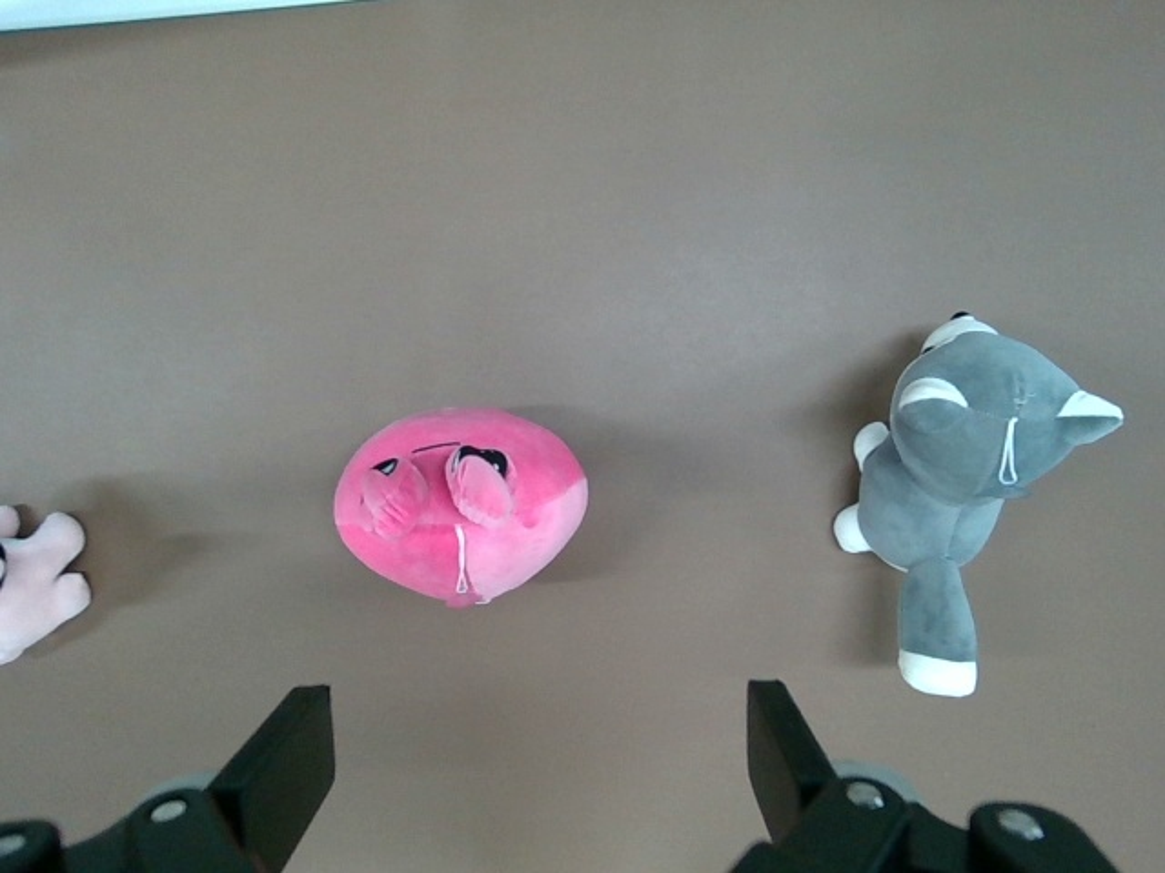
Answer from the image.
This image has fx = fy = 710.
> Any idea which is longer in real life, the ear at column 1085, row 419 or the pink toy at column 459, row 501?
pink toy
> I need the ear at column 1085, row 419 at the pink toy at column 459, row 501. Do I move it left or right in the picture?
left
